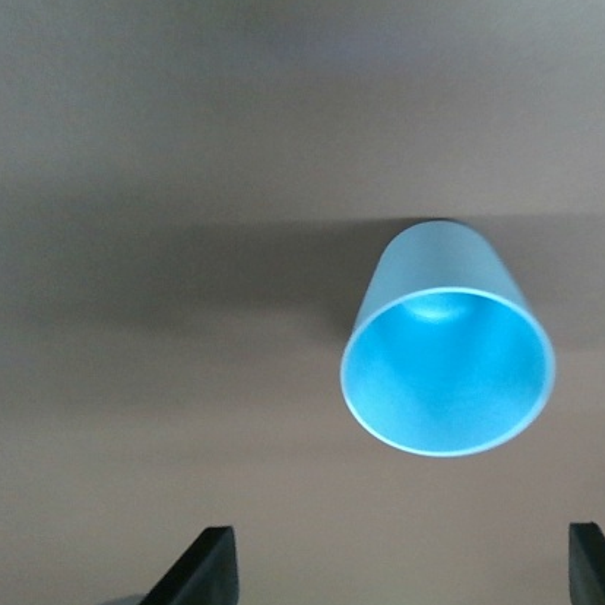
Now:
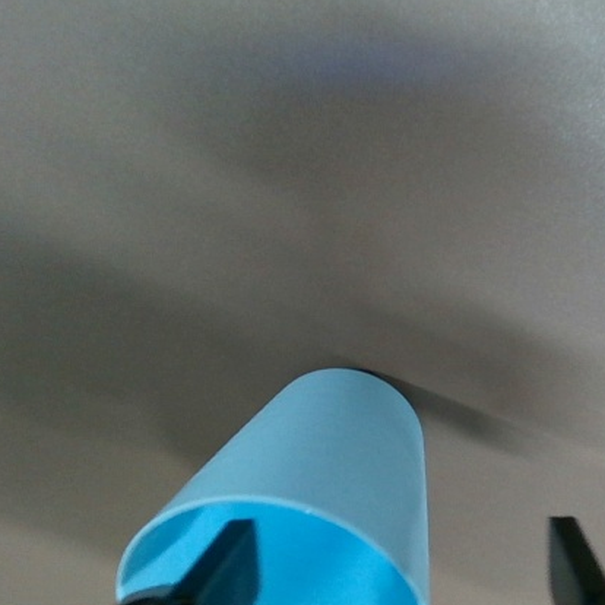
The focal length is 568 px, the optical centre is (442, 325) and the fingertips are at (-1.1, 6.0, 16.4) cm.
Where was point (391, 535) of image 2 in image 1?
[502, 289]
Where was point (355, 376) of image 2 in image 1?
[429, 224]
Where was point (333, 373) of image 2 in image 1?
[412, 230]
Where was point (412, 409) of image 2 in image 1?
[476, 232]
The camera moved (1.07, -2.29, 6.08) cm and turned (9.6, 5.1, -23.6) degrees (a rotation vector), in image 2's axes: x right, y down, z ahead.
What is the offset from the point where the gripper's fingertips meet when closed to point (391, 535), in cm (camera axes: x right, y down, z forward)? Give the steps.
Match in image 1: (502, 289)
Lens distortion: small
With the camera's turn undone = (502, 289) rotated by (-9.6, -5.1, 23.6) degrees = (443, 399)
Disparity in y = 399 - 535 = -136 px
Pixels from centre = 399 - 325 = 74 px
Depth = (focal length * move down - pixels from centre * move ahead) / disparity = (568 * (-2.29) - 74 * 6.08) / (-136) = (-1300.72 - 449.92) / (-136) = -1750.64 / (-136) = 12.9 cm
Right of the camera = (x - centre x) * depth / focal length = (391 - 442) * 12.9 / 568 = -1.2 cm
Down from the camera = (y - centre y) * depth / focal length = (535 - 325) * 12.9 / 568 = 4.8 cm
Offset = (right, down, depth) - fingertips = (-1.2, 4.8, 12.9) - (-1.1, 6.0, 16.4) = (-0.1, -1.2, -3.5) cm
Would the fingertips close on that exact spot? maybe
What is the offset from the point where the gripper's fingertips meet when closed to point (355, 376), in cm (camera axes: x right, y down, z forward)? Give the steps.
Match in image 1: (429, 224)
Lens distortion: small
With the camera's turn undone = (429, 224) rotated by (-9.6, -5.1, 23.6) degrees = (402, 310)
Disparity in y = 310 - 376 = -66 px
Pixels from centre = 310 - 325 = -15 px
Depth = (focal length * move down - pixels from centre * move ahead) / disparity = (568 * (-2.29) - (-15) * 6.08) / (-66) = (-1300.72 - (-91.2)) / (-66) = -1209.52 / (-66) = 18.3 cm
Right of the camera = (x - centre x) * depth / focal length = (355 - 442) * 18.3 / 568 = -2.8 cm
Down from the camera = (y - centre y) * depth / focal length = (376 - 325) * 18.3 / 568 = 1.6 cm
Offset = (right, down, depth) - fingertips = (-2.8, 1.6, 18.3) - (-1.1, 6.0, 16.4) = (-1.7, -4.4, 1.9) cm
Would the fingertips close on that exact spot? no
